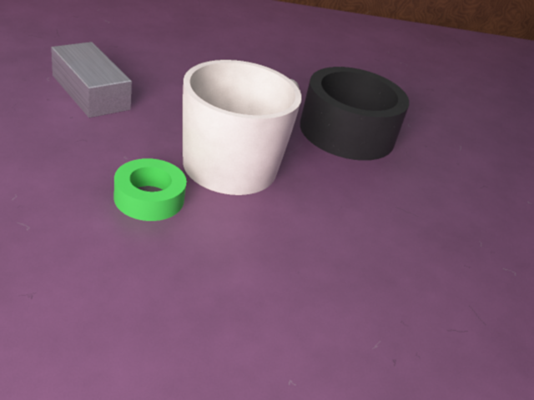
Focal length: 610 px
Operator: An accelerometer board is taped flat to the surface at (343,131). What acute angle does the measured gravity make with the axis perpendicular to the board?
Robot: 90°.
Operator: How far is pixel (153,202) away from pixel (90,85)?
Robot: 0.154 m.
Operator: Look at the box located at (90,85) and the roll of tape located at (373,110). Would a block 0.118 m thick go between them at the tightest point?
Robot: Yes.
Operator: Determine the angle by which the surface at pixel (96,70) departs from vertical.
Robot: 90°.
